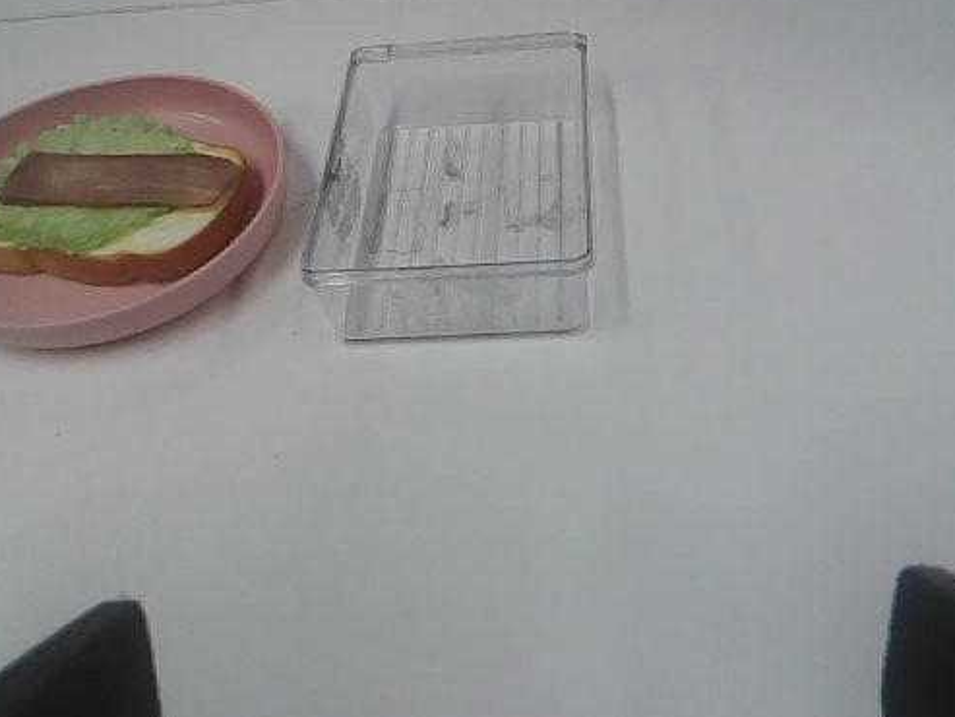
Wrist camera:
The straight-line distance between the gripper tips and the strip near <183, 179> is 44.9 cm.
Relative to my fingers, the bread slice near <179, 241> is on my left.
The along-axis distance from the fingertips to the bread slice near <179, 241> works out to 38.6 cm.
